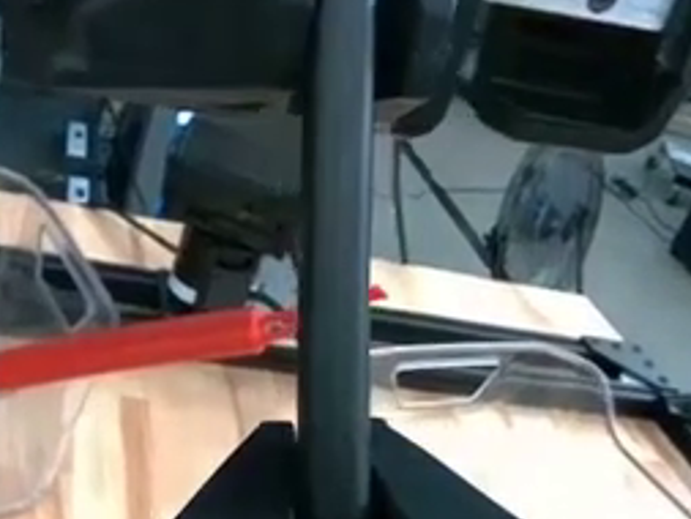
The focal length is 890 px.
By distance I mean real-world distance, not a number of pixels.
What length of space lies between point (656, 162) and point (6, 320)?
15.344 ft

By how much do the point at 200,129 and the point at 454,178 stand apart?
322.5 centimetres

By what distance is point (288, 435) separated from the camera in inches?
3.93

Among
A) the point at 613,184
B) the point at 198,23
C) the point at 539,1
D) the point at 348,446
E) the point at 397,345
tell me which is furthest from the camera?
the point at 613,184

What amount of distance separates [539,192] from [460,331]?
1.968m

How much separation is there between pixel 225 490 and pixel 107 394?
44.6 cm

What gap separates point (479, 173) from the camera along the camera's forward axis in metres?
3.857

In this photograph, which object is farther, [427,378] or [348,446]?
[427,378]

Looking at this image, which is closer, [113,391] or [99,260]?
[113,391]

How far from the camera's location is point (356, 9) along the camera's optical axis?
94mm

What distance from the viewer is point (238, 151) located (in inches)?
19.68

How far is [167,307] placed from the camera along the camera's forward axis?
0.575 meters

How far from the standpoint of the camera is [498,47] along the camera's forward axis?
0.186 meters

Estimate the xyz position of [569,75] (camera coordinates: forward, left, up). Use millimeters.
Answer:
(190, -45, 37)

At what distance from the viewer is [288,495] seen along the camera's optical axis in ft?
0.271

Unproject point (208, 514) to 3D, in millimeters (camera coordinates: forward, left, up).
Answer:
(77, 12, -23)

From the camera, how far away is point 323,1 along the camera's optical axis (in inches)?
3.75

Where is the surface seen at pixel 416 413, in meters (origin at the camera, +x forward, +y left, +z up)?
(0.598, -0.046, -0.104)

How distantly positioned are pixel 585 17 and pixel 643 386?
0.568 m

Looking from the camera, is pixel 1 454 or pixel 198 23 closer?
pixel 198 23

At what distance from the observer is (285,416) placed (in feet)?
1.795

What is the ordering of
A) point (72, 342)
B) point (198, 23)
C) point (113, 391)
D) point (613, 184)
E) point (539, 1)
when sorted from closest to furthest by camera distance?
point (198, 23)
point (539, 1)
point (72, 342)
point (113, 391)
point (613, 184)

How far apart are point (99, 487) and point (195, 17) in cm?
37.3
